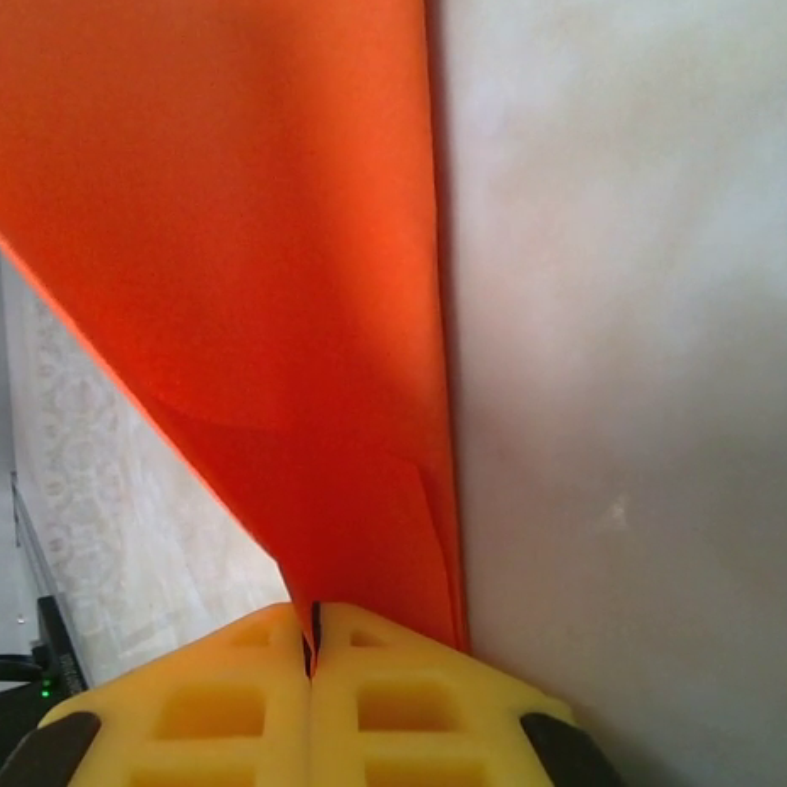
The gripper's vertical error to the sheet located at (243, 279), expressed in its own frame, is 5 centimeters up.
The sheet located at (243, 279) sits 5 centimeters from the gripper's fingertips.
